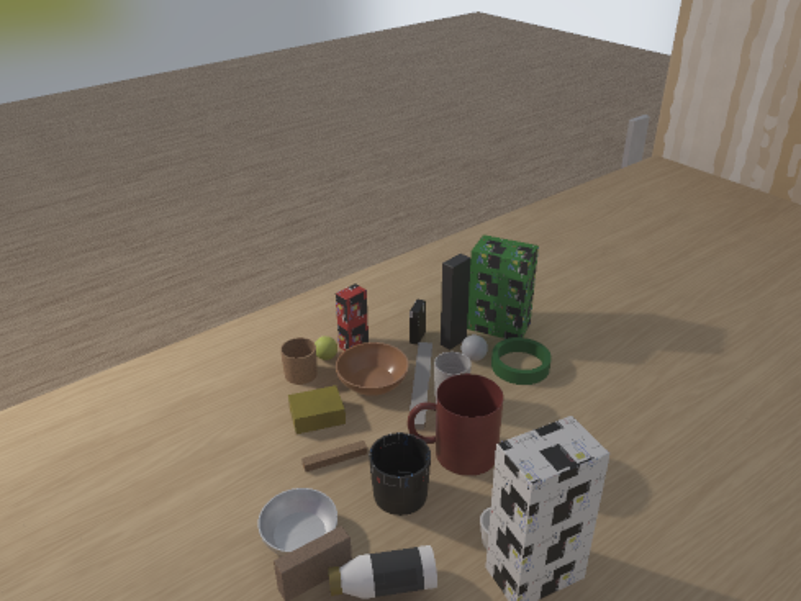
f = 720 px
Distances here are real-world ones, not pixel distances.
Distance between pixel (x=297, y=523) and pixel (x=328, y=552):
4.0 inches
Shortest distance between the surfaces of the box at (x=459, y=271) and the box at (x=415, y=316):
1.4 inches
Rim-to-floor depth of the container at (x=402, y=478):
2.5 inches
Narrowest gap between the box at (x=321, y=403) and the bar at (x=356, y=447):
2.1 inches
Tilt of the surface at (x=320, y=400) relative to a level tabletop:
0°
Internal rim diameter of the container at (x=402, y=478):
2.9 inches
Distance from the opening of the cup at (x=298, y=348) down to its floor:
2.0 inches
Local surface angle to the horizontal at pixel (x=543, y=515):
90°
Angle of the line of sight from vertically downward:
57°
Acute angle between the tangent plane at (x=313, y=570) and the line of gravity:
0°
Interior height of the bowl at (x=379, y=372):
1.3 inches
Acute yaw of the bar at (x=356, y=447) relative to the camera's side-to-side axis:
22°
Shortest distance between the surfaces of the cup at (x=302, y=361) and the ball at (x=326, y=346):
0.4 inches
